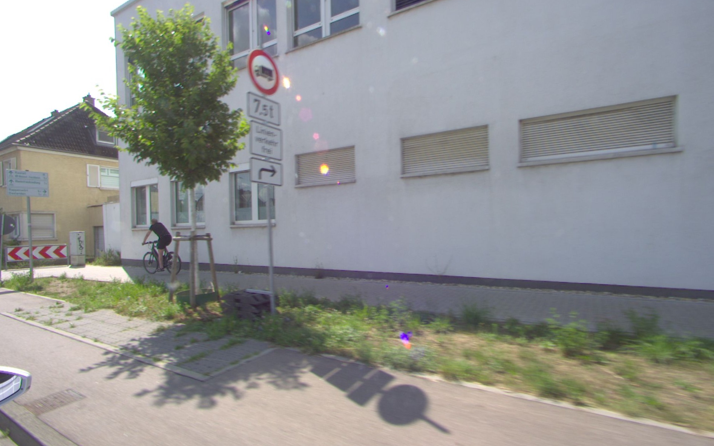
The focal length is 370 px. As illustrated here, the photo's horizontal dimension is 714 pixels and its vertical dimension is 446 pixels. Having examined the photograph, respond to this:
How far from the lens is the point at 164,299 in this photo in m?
7.18

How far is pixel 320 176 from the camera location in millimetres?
10057

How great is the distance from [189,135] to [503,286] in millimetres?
6282

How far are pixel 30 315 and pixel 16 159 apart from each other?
19.8 m

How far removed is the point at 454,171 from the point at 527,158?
4.65 feet

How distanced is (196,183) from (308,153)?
13.6ft

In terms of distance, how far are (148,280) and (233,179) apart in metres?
3.80

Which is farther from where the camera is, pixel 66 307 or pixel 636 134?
pixel 66 307

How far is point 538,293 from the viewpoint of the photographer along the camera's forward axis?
677 cm

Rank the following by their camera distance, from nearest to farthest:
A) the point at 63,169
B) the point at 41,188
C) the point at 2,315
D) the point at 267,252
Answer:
the point at 2,315 → the point at 267,252 → the point at 41,188 → the point at 63,169

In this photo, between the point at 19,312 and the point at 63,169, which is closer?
the point at 19,312

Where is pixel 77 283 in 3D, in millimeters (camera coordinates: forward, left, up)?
(10350, 7813, -1623)

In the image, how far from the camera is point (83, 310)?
6689mm

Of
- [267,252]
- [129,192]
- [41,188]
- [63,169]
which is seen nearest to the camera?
[267,252]

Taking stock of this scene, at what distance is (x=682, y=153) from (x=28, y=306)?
12015 millimetres

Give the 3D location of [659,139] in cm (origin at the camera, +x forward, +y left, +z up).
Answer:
(624, -511, 135)

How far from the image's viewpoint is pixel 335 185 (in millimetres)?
9593

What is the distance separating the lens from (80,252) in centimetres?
1613

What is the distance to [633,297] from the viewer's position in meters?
6.18

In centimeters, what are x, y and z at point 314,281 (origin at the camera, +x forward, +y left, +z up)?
(911, 103, -140)

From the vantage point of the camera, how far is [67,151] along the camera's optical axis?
21384mm

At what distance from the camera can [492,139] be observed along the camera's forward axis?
7.54 meters
